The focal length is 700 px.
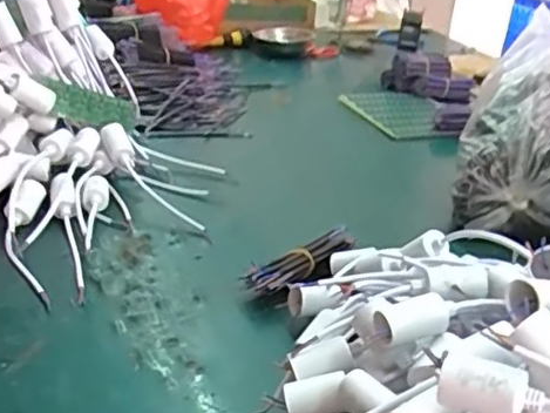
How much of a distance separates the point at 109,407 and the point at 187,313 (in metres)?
0.141

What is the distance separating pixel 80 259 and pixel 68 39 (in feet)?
1.173

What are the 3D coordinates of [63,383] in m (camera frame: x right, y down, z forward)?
(-0.162, 0.135, 0.523)

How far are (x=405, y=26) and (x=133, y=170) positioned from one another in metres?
0.744

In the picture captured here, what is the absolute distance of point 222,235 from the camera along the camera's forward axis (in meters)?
0.784

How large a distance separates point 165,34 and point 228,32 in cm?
34.7

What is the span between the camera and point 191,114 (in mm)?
1106

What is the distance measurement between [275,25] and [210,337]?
114.5 centimetres

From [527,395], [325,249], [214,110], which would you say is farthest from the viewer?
[214,110]

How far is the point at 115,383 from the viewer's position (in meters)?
0.525

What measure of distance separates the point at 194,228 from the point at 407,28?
2.588 feet

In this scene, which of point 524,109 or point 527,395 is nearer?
point 527,395

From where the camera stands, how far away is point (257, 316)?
623 millimetres

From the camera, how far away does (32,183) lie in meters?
0.776

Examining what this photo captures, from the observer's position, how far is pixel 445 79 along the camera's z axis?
1.323 meters

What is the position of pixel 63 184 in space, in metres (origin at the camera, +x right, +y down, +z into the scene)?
(-0.233, -0.022, 0.784)

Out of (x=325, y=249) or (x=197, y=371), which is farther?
(x=325, y=249)

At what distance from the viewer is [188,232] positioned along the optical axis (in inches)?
30.42

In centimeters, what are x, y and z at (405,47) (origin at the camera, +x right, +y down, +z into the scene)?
(24.9, -29.9, 137.9)

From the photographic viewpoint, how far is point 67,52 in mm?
920

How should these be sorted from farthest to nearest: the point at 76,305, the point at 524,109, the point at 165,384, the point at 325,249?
the point at 524,109 > the point at 325,249 > the point at 76,305 > the point at 165,384

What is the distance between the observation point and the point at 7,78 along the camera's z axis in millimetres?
815

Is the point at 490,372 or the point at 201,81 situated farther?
the point at 201,81
